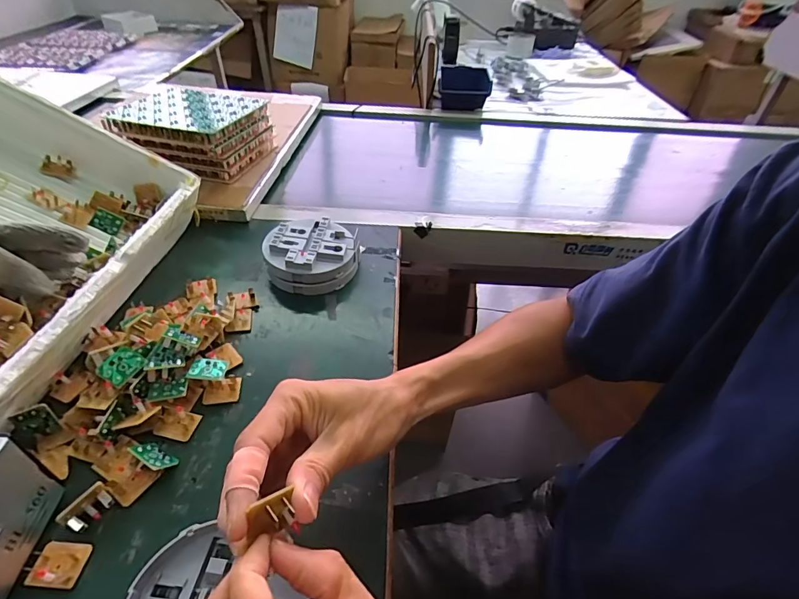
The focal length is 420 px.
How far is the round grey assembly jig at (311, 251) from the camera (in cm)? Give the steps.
Opposite edges: (261, 251), (360, 251)
Real span ≈ 11.5 cm
Apparent span = 360 − 261 = 99 px
Distance = focal length × real span ÷ apparent span = 420 × 11.5 ÷ 99 = 48.8 cm
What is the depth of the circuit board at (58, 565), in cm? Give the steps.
Opposite edges: (23, 584), (92, 545)
Real span ≈ 5.0 cm
Apparent span = √((92 − 23)² + (584 − 545)²) = 79 px
Distance = focal length × real span ÷ apparent span = 420 × 5.0 ÷ 79 = 26.6 cm
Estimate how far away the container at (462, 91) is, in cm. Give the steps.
Opposite edges: (438, 88), (492, 88)
Real span ≈ 12.0 cm
Apparent span = 492 − 438 = 54 px
Distance = focal length × real span ÷ apparent span = 420 × 12.0 ÷ 54 = 93.3 cm
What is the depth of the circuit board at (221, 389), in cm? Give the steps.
Opposite edges: (203, 393), (241, 389)
Real span ≈ 3.3 cm
Apparent span = √((241 − 203)² + (393 − 389)²) = 38 px
Distance = focal length × real span ÷ apparent span = 420 × 3.3 ÷ 38 = 36.5 cm
